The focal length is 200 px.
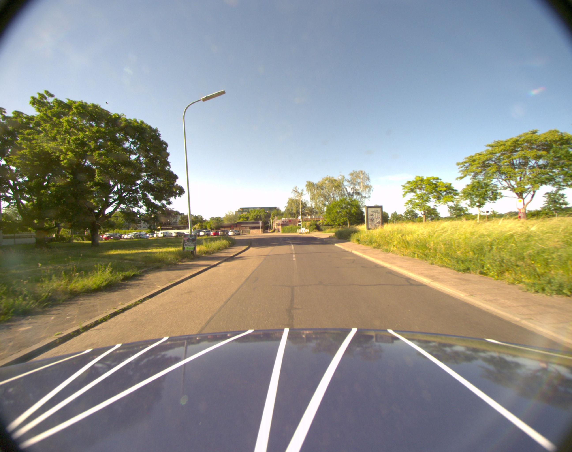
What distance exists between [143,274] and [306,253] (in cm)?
806

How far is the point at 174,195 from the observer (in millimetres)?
23059

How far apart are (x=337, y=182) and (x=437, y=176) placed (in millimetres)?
19642

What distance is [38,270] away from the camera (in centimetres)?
844

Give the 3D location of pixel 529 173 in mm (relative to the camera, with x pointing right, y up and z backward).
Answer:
(29882, 6739, -24734)

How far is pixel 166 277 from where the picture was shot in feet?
23.6

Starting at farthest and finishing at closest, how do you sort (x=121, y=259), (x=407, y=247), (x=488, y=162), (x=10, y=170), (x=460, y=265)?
(x=488, y=162) > (x=10, y=170) > (x=121, y=259) > (x=407, y=247) > (x=460, y=265)

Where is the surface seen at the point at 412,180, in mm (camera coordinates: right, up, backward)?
(26516, 10096, -42634)

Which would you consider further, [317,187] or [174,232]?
[174,232]

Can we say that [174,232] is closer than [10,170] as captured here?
No

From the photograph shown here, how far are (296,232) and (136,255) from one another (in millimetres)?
32439

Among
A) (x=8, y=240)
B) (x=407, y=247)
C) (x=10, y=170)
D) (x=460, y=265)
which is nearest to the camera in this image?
(x=460, y=265)

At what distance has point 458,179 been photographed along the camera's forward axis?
29466 mm

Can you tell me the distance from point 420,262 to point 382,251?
3.23 meters

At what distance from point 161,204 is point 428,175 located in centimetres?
4755

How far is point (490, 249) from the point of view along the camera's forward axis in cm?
622

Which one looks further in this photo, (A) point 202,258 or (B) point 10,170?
(B) point 10,170

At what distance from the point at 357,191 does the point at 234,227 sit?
3363 cm

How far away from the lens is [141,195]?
19.3m

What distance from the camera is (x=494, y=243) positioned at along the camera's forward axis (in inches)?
265

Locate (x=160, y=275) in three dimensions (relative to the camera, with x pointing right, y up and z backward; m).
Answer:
(-4.70, -1.77, -7.47)

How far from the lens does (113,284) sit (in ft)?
19.8

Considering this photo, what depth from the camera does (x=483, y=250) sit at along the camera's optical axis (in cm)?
634
